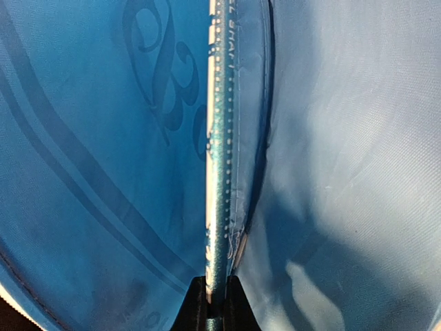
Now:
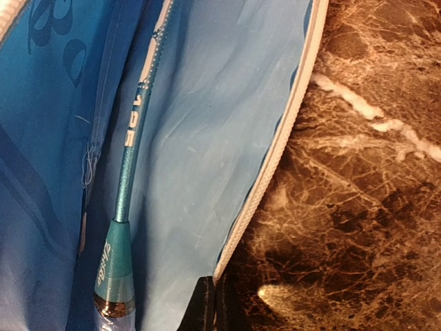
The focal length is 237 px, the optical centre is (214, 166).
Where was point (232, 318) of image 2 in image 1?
on the gripper
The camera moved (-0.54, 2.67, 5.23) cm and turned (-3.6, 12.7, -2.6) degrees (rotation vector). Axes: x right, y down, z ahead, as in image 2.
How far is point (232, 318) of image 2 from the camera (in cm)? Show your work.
In image 1: it moves with the camera, so can't triangulate
Depth ≈ 6.2 cm
